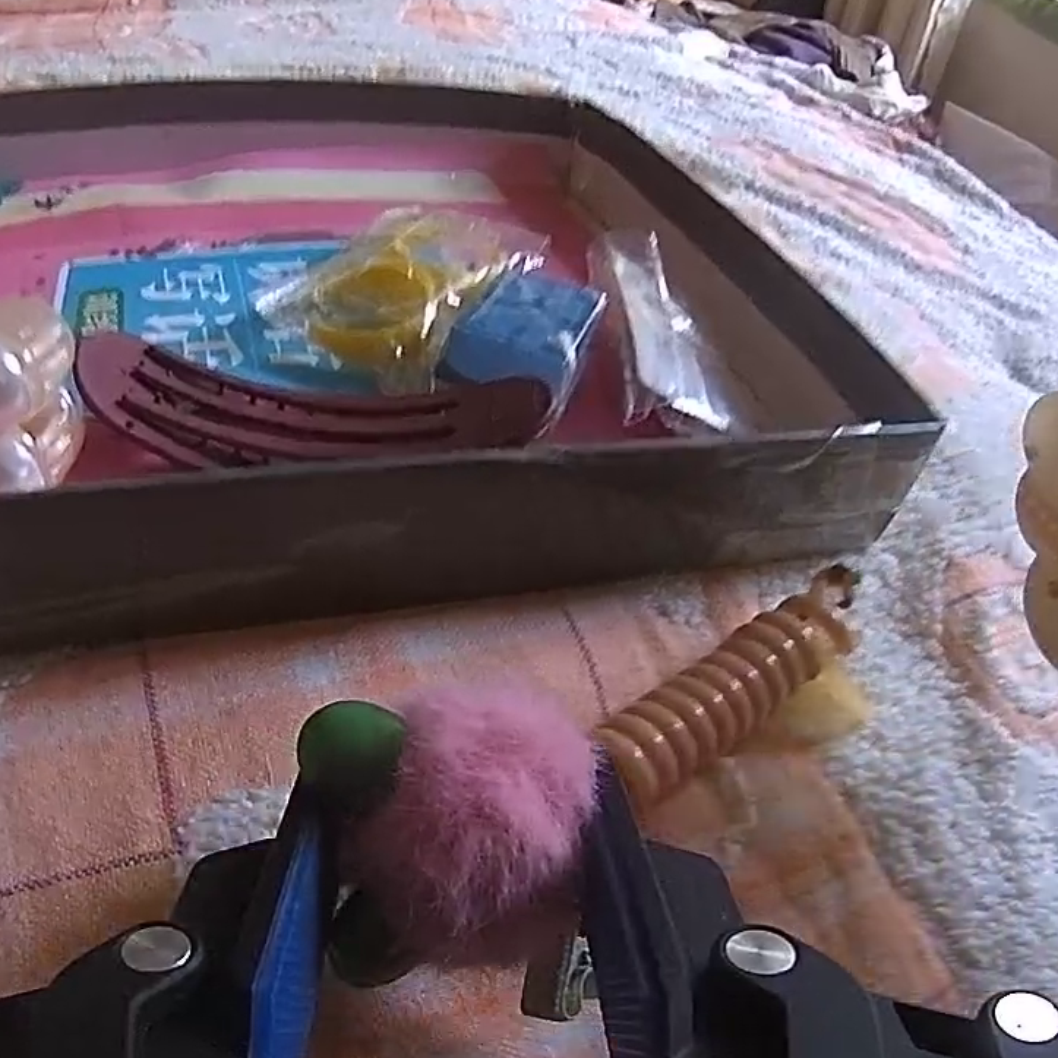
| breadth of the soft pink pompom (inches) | 0.9 |
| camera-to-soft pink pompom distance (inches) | 3.7 |
